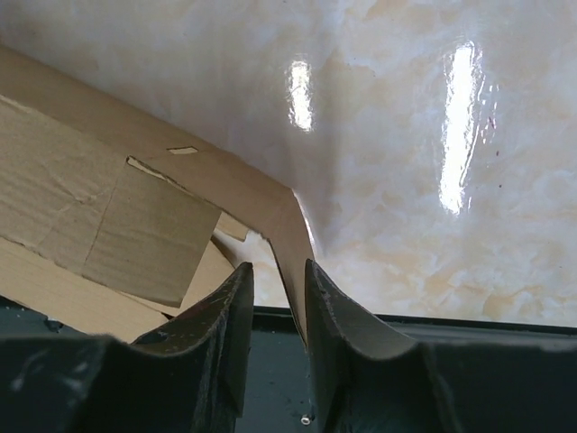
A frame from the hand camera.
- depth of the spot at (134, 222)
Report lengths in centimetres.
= 12.9
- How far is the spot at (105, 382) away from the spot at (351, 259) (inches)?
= 7.8
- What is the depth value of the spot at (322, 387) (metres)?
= 0.086
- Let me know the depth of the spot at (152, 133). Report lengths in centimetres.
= 16.7
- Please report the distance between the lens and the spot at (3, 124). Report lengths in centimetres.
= 12.3
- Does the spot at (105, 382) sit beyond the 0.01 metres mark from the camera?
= yes
